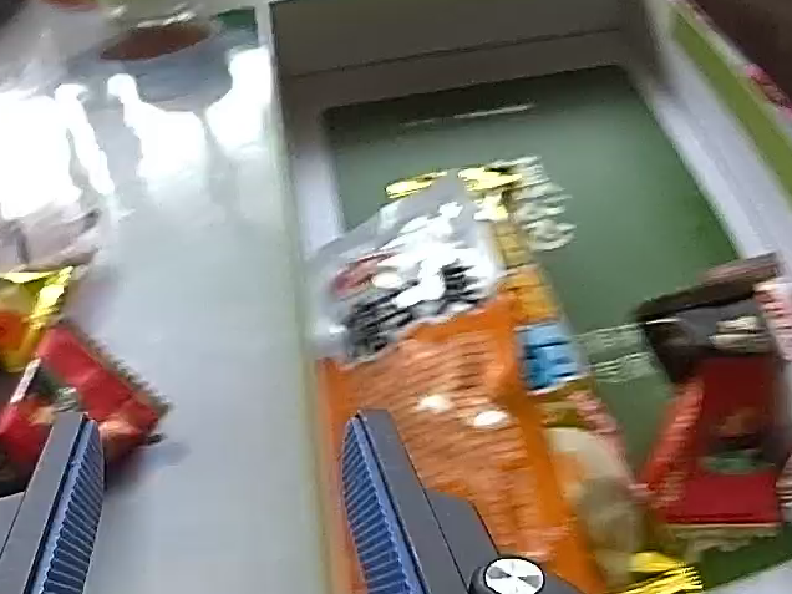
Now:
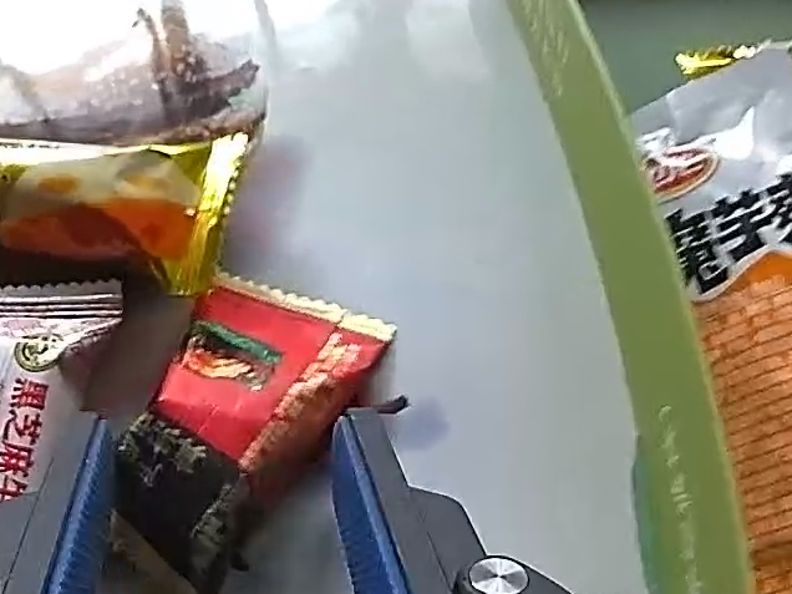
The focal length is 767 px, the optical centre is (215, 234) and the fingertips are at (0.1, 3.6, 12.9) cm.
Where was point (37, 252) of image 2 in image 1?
out of view
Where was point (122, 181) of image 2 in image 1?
out of view
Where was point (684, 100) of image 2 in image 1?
[387, 217]
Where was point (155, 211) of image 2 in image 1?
[2, 317]
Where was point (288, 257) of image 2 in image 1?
[96, 348]
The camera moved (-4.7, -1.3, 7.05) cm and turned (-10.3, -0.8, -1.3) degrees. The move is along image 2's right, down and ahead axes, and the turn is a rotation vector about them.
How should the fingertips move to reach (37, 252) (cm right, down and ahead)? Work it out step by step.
In image 1: out of view, so can't triangulate
Depth by eye ≈ 15.6 cm
Right of the camera = (x − centre x) × depth ÷ focal length = (37 − 215) × 15.6 ÷ 767 = -3.6 cm
Down from the camera = (y − centre y) × depth ÷ focal length = (252 − 234) × 15.6 ÷ 767 = 0.4 cm
From the fingertips = (right, down, depth) − fingertips = (-3.6, 0.4, 15.6) − (0.1, 3.6, 12.9) = (-3.7, -3.2, 2.7) cm
Between the fingers? no
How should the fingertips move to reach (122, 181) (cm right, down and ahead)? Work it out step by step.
In image 1: out of view, so can't triangulate
Depth by eye ≈ 14.9 cm
Right of the camera = (x − centre x) × depth ÷ focal length = (122 − 215) × 14.9 ÷ 767 = -1.8 cm
Down from the camera = (y − centre y) × depth ÷ focal length = (181 − 234) × 14.9 ÷ 767 = -1.0 cm
From the fingertips = (right, down, depth) − fingertips = (-1.8, -1.0, 14.9) − (0.1, 3.6, 12.9) = (-1.9, -4.6, 2.0) cm
Between the fingers? no
